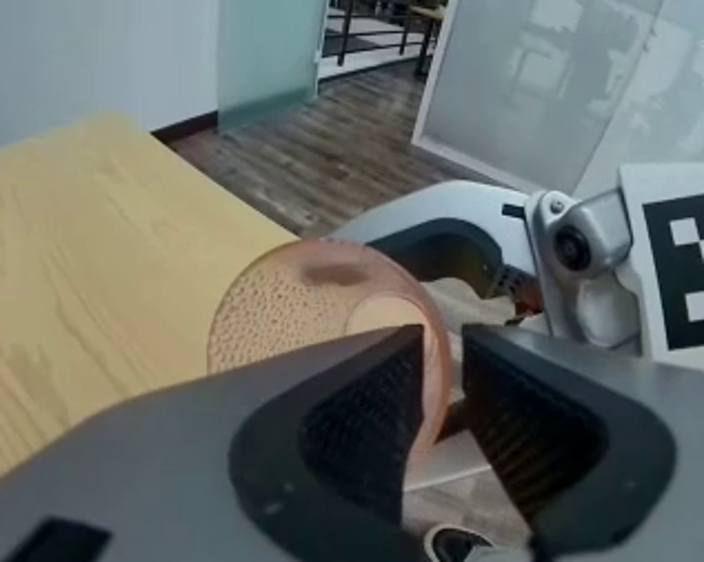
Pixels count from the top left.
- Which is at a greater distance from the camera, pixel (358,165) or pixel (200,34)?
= pixel (358,165)
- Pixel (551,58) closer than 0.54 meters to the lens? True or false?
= False.
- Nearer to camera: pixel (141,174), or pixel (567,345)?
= pixel (567,345)
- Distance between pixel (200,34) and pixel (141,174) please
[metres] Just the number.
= 1.47
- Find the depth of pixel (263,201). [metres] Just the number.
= 1.52
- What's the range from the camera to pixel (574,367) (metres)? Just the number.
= 0.07
